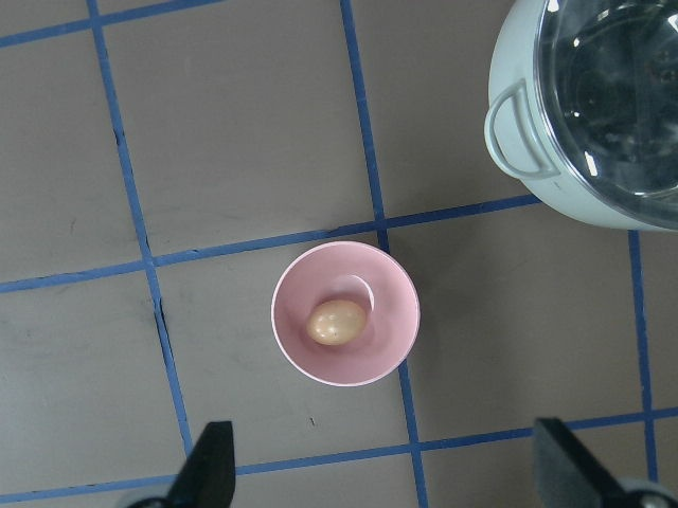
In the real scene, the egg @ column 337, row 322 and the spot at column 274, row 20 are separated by 29.1 cm, point to point.
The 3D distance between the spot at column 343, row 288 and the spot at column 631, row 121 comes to 29.5 cm.
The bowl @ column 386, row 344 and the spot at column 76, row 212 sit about 33.9 cm from each other.
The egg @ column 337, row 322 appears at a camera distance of 46.3 cm.
